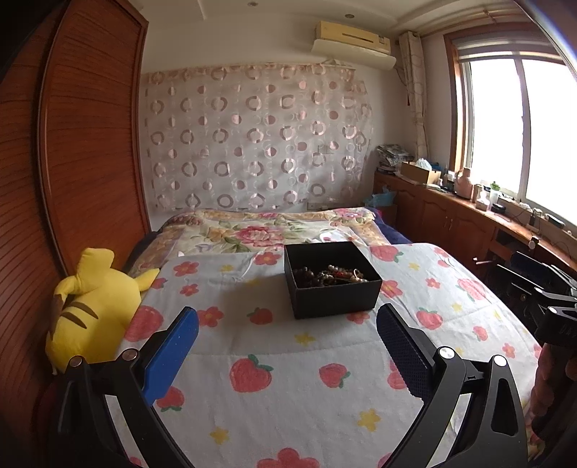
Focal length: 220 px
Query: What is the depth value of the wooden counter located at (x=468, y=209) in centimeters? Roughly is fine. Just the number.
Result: 110
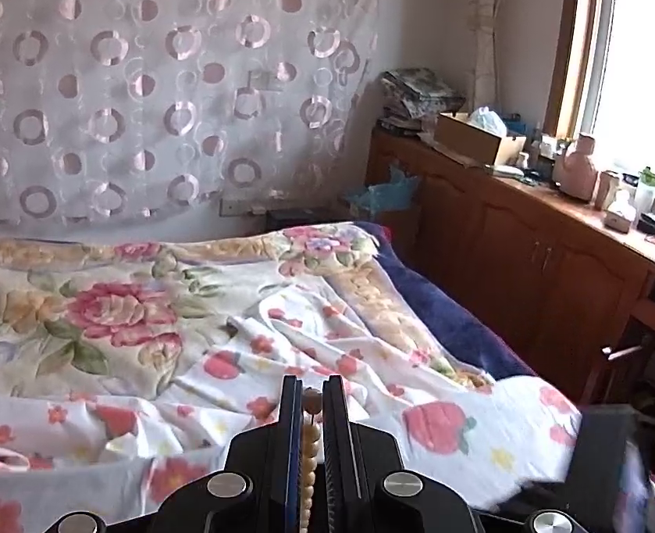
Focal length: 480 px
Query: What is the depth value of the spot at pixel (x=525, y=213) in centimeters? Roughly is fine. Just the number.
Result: 160
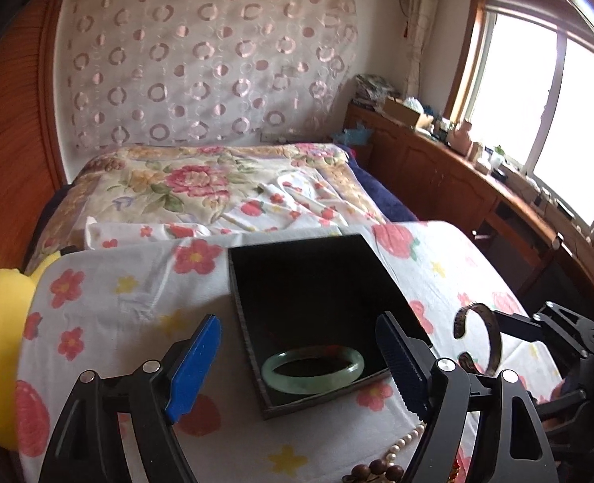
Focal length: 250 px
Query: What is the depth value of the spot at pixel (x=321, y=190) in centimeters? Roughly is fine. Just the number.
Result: 97
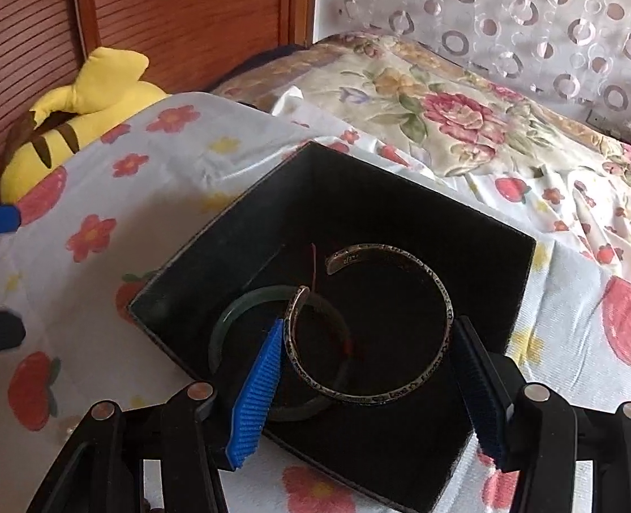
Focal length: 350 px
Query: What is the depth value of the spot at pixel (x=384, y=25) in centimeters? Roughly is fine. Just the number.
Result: 166
